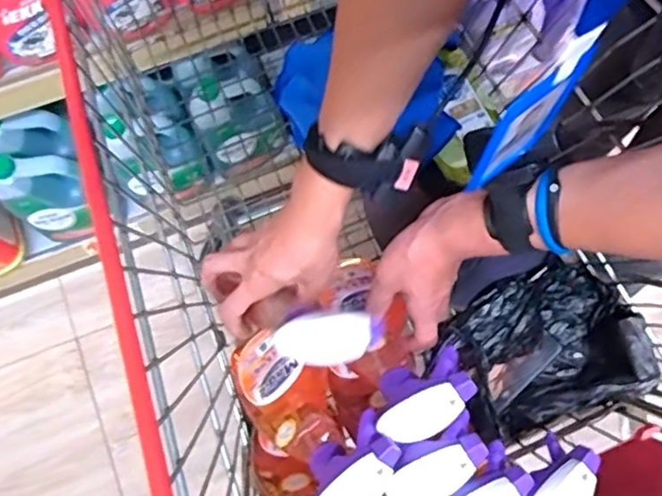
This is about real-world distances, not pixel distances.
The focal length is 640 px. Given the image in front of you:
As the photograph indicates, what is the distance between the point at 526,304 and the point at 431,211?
256mm

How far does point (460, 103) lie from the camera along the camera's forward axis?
0.734m

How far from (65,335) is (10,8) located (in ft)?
2.198

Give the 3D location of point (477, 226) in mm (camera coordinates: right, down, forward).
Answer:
(112, -16, 487)

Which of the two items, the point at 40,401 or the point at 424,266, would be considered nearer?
the point at 424,266

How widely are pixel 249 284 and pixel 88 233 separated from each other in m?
0.646

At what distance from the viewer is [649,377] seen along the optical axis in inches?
25.84

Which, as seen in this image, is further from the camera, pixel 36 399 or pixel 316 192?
pixel 36 399

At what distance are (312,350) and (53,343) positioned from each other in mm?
905

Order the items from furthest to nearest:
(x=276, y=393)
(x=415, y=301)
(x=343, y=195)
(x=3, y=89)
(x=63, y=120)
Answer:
(x=63, y=120) > (x=3, y=89) > (x=276, y=393) > (x=415, y=301) > (x=343, y=195)

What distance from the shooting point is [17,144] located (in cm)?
97.2

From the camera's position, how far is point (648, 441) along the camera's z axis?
568mm

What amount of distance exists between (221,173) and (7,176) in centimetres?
33.1

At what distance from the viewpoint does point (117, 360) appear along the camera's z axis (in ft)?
3.999

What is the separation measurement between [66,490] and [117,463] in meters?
0.095

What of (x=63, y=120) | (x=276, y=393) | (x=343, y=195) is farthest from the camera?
(x=63, y=120)

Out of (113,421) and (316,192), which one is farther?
(113,421)

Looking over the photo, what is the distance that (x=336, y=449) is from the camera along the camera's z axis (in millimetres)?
537

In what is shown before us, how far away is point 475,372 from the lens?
2.325 feet

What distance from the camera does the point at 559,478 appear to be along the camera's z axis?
0.489 m

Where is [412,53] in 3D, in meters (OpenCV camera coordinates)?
(0.053, -0.126, 0.412)

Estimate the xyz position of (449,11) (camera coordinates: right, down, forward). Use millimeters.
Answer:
(73, -145, 393)

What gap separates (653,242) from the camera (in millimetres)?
386
